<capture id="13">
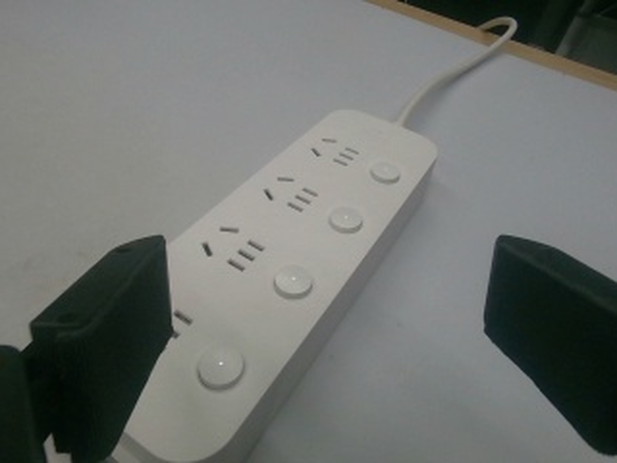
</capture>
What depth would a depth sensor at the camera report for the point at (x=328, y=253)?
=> 17.2 cm
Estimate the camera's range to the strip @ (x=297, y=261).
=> 16.7 cm
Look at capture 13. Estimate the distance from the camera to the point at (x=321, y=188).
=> 19.9 cm
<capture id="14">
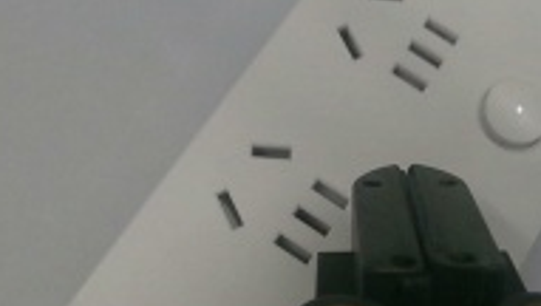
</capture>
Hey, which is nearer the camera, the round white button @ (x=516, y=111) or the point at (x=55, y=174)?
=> the round white button @ (x=516, y=111)
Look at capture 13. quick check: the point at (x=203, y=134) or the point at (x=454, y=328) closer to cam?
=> the point at (x=454, y=328)
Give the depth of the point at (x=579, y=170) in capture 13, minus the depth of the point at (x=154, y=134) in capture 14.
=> 13.6 cm
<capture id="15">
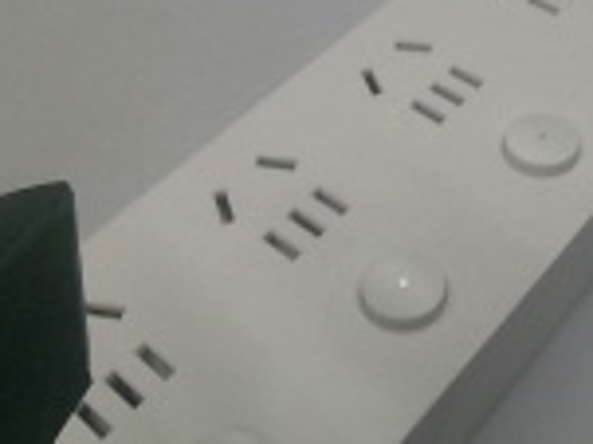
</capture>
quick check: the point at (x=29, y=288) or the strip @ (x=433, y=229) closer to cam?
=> the point at (x=29, y=288)
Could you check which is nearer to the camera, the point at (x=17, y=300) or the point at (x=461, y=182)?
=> the point at (x=17, y=300)
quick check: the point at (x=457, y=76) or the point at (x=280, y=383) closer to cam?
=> the point at (x=280, y=383)
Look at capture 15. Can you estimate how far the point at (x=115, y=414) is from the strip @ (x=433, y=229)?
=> 6.2 cm
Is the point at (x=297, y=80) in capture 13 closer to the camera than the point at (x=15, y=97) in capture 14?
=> nope
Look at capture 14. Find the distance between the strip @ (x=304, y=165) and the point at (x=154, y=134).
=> 4.9 cm
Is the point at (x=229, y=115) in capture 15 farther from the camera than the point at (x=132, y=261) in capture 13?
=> yep
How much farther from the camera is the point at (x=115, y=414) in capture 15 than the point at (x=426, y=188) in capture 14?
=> 4.7 cm
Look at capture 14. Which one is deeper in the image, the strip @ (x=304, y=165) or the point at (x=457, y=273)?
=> the strip @ (x=304, y=165)
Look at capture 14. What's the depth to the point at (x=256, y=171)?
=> 12.1 cm
